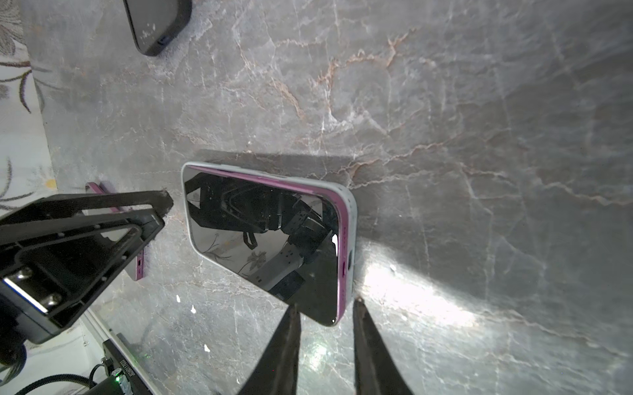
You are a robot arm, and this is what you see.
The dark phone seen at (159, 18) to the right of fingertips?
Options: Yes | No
No
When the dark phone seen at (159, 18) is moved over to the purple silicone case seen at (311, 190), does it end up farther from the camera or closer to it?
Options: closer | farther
closer
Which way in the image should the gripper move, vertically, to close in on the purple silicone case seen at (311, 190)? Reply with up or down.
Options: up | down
up
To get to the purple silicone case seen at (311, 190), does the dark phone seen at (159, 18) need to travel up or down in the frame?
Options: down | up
down
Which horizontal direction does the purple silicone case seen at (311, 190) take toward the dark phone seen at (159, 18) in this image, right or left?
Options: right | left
left
